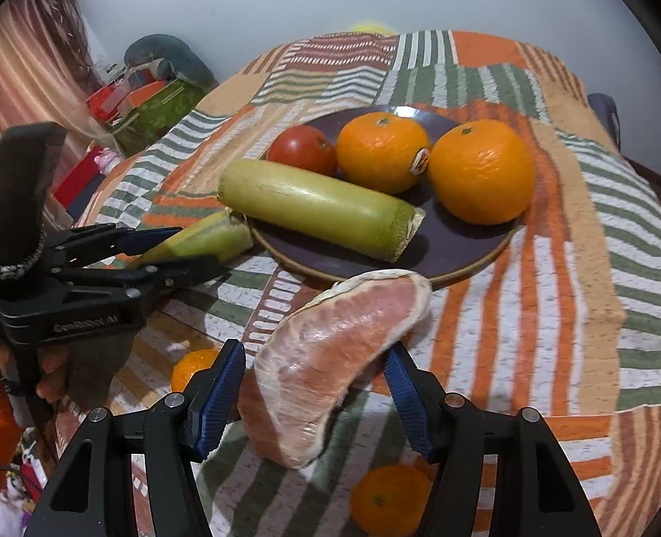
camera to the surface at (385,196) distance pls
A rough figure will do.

Approx. 5 inches.

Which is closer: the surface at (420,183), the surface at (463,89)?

The surface at (420,183).

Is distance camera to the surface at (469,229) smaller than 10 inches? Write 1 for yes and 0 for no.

1

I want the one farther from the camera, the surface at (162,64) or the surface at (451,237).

The surface at (162,64).

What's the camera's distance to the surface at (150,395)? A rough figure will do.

Approx. 5 inches.

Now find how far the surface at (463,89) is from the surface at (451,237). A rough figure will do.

Approx. 10 inches.

